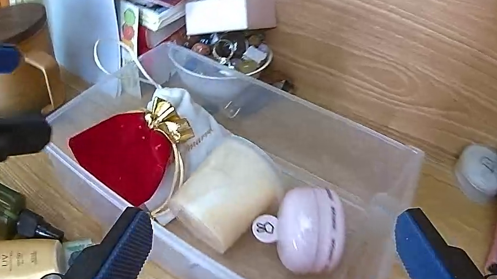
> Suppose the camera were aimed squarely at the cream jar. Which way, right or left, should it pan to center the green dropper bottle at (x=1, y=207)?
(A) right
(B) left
(B)
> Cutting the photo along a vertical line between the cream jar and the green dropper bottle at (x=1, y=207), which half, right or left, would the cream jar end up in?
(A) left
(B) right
(B)
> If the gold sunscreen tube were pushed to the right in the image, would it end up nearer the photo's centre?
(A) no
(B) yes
(B)
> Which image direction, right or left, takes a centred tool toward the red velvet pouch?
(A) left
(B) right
(A)
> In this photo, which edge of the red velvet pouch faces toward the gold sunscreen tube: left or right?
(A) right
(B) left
(B)
